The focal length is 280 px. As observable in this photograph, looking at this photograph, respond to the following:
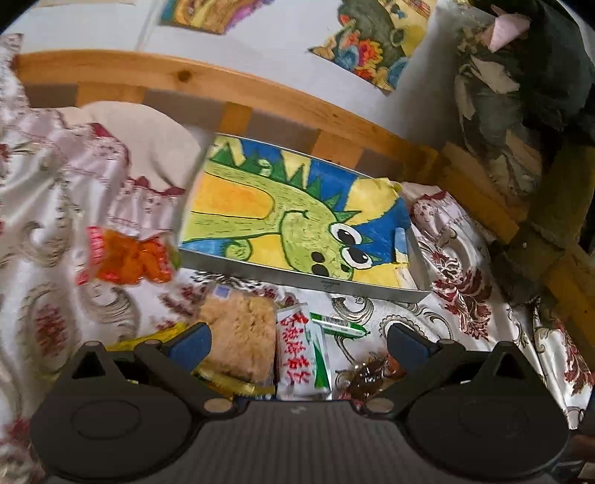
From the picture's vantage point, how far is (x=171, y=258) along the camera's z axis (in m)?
0.270

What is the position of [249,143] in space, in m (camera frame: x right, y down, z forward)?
(-0.084, -0.194, 0.432)

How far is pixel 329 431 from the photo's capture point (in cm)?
5.1

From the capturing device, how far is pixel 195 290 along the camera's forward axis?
0.272 m

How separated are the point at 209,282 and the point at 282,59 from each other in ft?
1.415

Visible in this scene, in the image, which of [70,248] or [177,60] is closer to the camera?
[70,248]

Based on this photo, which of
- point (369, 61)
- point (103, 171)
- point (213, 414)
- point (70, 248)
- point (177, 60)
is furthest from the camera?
point (369, 61)

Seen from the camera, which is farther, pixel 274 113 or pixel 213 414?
pixel 274 113

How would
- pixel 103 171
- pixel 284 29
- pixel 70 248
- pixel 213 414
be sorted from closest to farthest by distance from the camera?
pixel 213 414
pixel 70 248
pixel 103 171
pixel 284 29

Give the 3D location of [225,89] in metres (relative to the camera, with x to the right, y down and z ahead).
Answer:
(-0.119, -0.271, 0.372)

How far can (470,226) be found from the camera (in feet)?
1.608

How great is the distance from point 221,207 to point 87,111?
26.2 centimetres

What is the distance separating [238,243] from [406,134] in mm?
562

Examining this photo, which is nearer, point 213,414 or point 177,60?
point 213,414

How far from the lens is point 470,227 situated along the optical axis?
0.488 meters

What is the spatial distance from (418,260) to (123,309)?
409 mm

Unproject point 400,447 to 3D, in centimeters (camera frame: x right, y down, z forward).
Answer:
(2.1, 3.9, 4.4)

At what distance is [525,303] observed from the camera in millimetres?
402

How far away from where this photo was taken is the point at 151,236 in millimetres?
279

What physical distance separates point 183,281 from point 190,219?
0.310 ft

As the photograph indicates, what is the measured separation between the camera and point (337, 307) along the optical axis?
330 mm

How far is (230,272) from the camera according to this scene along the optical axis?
298 mm

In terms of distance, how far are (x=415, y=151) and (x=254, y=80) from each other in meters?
0.432
